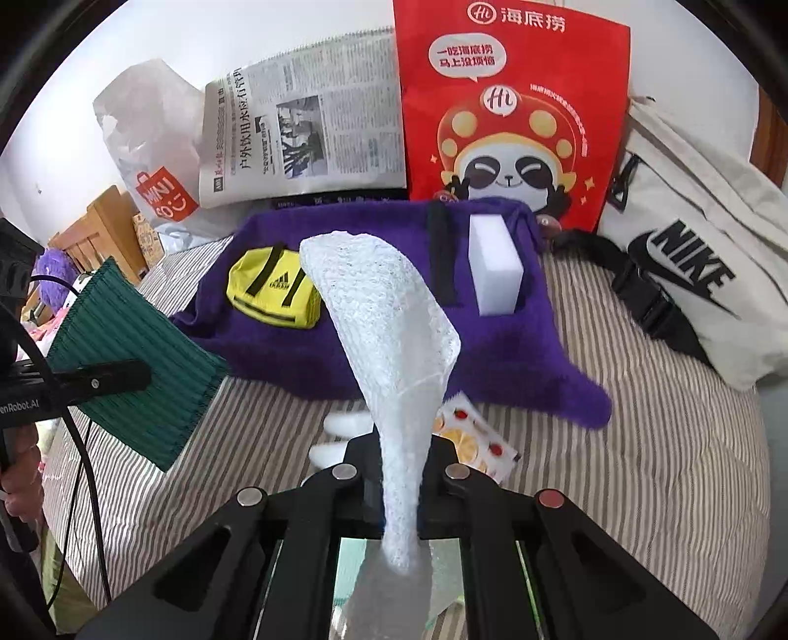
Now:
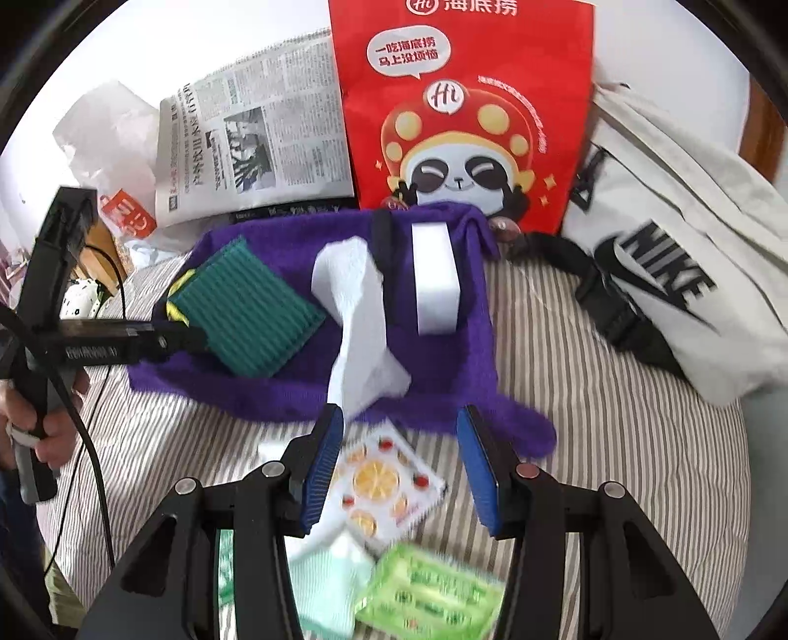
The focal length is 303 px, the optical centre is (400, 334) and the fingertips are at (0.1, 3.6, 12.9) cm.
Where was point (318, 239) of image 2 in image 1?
[372, 226]
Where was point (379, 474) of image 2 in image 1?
[459, 441]
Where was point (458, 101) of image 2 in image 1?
[512, 105]
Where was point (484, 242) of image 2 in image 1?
[532, 236]
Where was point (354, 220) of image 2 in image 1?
[409, 209]
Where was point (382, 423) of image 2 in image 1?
[456, 395]
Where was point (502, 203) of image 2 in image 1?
[546, 201]
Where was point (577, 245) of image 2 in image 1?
[612, 242]
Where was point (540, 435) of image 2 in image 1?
[599, 401]
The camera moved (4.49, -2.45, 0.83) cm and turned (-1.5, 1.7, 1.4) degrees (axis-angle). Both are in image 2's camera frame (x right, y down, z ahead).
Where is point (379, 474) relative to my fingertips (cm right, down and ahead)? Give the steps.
Match in image 1: (459, 441)
Lens distortion: small
Corrected for the turn = (459, 441) rotated by (1.5, -1.7, -1.4) degrees = (452, 430)
Disparity in x = 452 − 379 = 73 px
Pixels from centre = 452 − 400 = 52 px
Depth = (focal length × move right − pixels from centre × move ahead) ÷ disparity = (303 × 4.49 − 52 × 0.83) ÷ 73 = (1360.47 − 43.16) ÷ 73 = 1317.31 ÷ 73 = 18.0 cm
Right of the camera ≈ -1.3 cm
Down from the camera ≈ 9.0 cm
From the fingertips = (right, down, depth) − fingertips = (-1.3, 9.0, 18.0) − (0.1, 3.6, 12.9) = (-1.4, 5.4, 5.1) cm
Would closing now pinch that exact spot? no
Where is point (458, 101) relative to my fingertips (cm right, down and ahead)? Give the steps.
Match in image 1: (512, 105)
Lens distortion: too large to triangulate
Estimated depth ≈ 20.4 cm
Right of the camera ≈ 5.1 cm
Down from the camera ≈ -20.4 cm
From the fingertips = (right, down, depth) − fingertips = (5.1, -20.4, 20.4) − (0.1, 3.6, 12.9) = (5.0, -24.0, 7.5) cm
Would closing now pinch that exact spot? no
